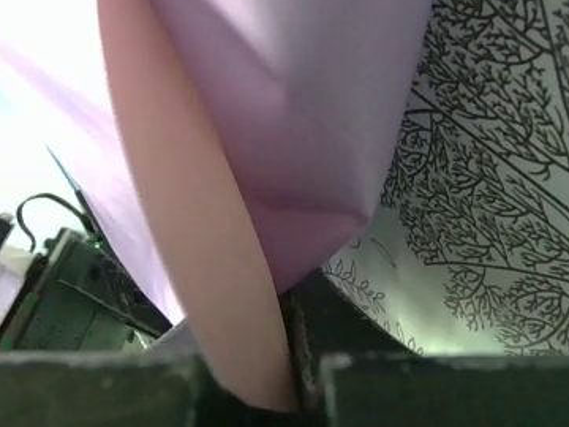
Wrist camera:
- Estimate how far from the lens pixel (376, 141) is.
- 92 mm
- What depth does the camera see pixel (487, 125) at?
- 86 mm
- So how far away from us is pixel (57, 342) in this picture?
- 302 mm
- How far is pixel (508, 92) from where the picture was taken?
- 79 mm
